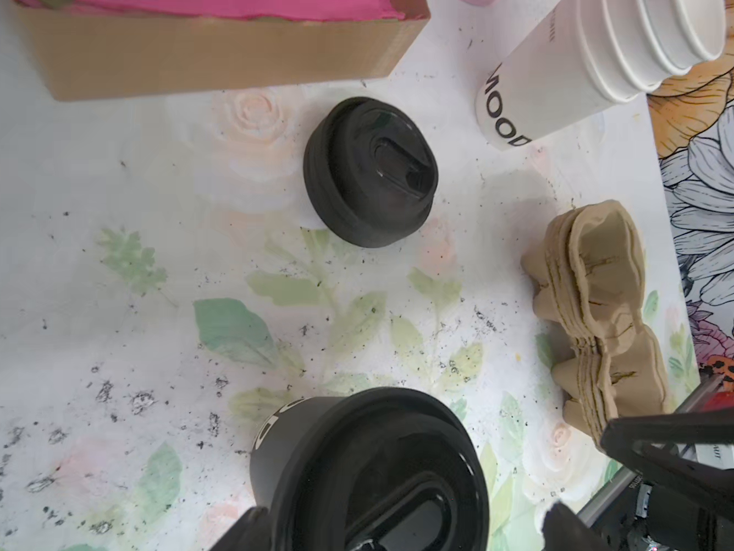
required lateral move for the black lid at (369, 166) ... Left.
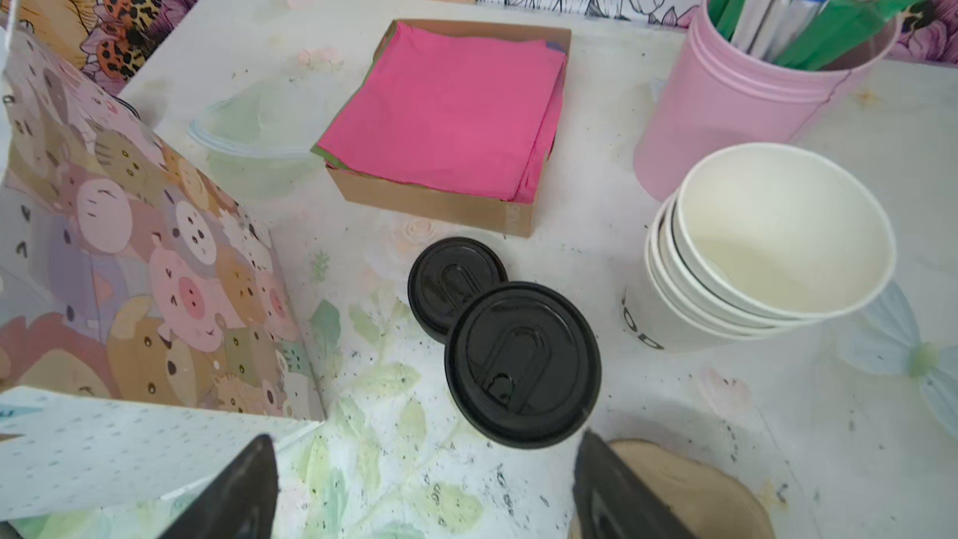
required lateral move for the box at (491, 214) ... Right.
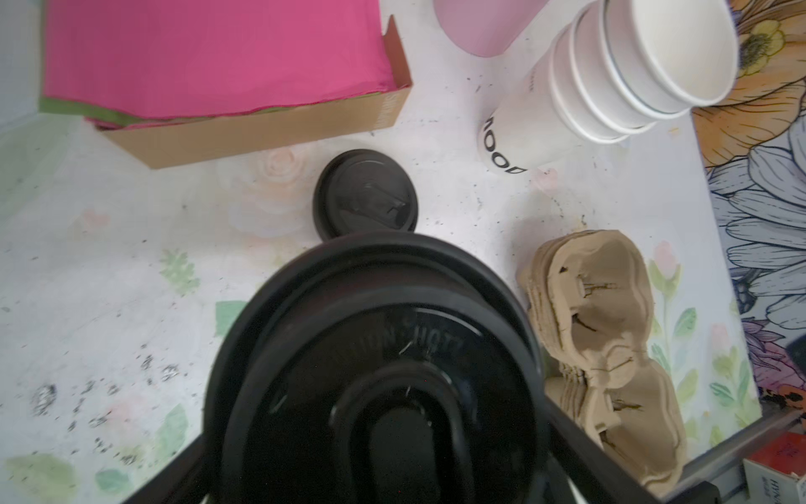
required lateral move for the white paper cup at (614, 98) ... Right.
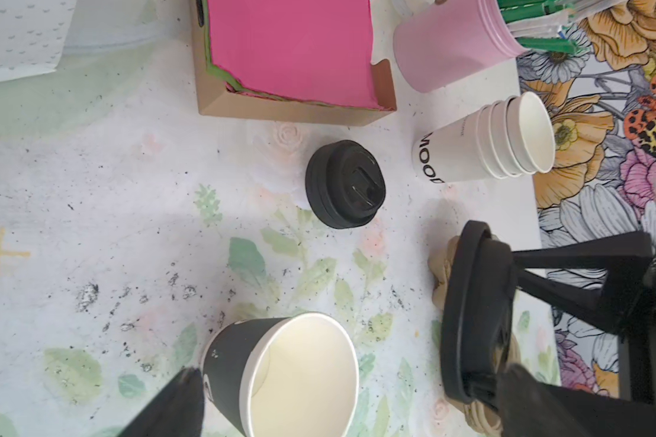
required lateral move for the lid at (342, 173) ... Left.
